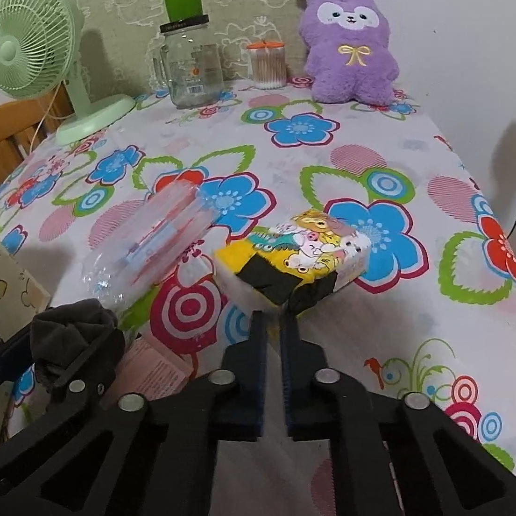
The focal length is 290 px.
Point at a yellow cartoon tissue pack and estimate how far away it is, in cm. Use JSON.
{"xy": [293, 263], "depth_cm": 13.3}
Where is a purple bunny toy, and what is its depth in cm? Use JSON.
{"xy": [344, 31], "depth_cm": 29.9}
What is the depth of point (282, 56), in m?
0.371
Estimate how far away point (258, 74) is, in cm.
40.0
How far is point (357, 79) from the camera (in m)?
0.323
